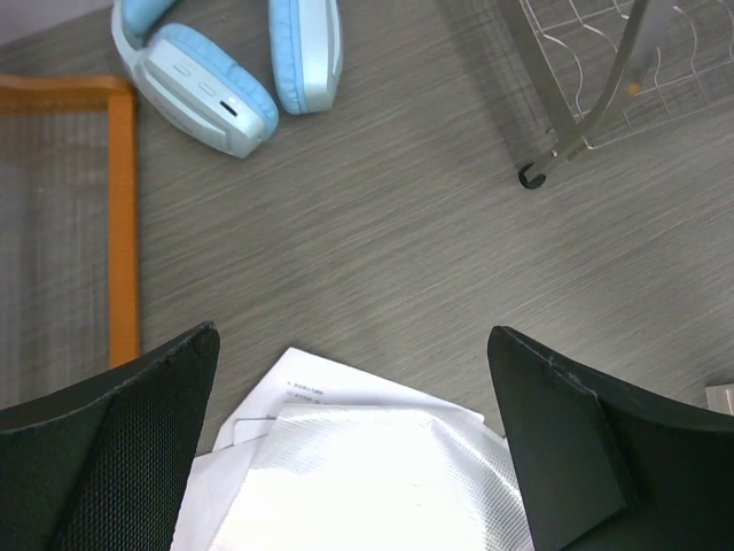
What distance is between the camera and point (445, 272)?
40.5cm

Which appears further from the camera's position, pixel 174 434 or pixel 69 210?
pixel 69 210

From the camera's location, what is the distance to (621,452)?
0.249 feet

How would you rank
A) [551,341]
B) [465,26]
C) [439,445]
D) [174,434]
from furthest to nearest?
[465,26] > [551,341] > [439,445] > [174,434]

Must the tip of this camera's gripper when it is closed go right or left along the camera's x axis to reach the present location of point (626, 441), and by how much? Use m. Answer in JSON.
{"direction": "right", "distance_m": 0.047}

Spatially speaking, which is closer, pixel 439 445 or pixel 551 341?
pixel 439 445

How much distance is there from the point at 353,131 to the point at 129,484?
37.3cm

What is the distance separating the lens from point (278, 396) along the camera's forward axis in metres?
0.376

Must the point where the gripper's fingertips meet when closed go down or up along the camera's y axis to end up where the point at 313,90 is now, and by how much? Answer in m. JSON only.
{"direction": "up", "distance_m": 0.162}

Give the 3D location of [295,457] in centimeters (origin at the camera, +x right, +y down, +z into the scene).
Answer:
(-5.9, 14.7, 36.7)

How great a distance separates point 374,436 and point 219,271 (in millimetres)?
194

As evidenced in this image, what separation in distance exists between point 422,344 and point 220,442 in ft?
0.618

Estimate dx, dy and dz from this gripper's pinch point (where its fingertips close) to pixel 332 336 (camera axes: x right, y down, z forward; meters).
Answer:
(-0.028, 0.033, 0.243)

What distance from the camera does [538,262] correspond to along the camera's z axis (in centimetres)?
41.0

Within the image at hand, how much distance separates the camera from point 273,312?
0.392m

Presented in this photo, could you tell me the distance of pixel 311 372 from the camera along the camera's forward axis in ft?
1.247

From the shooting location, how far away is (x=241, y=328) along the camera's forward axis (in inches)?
15.31

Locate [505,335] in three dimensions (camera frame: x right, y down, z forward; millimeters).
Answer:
(41, 17, 134)

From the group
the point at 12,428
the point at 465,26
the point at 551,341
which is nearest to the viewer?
the point at 12,428

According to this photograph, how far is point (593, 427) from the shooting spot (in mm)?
84

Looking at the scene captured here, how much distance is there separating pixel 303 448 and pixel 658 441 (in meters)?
0.336

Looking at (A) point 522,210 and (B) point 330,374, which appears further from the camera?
(A) point 522,210

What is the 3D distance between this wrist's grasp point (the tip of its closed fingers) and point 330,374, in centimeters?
24.3

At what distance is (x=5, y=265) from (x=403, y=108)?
0.379 metres

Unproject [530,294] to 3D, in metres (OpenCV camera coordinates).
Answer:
(0.147, 0.015, 0.406)

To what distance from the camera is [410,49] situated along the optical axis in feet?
1.410

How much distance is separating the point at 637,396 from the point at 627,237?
1.270 ft
